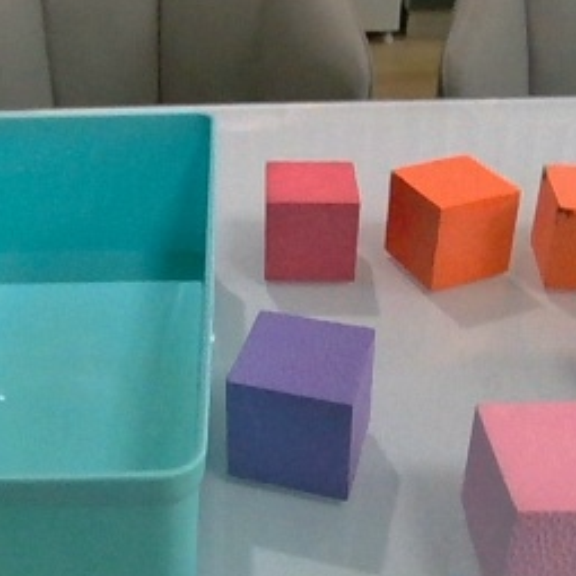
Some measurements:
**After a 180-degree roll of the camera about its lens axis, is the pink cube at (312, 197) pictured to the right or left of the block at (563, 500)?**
right

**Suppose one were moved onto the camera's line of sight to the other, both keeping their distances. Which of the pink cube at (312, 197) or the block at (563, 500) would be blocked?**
the pink cube

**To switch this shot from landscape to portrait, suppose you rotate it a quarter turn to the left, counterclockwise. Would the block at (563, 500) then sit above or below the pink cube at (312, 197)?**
above

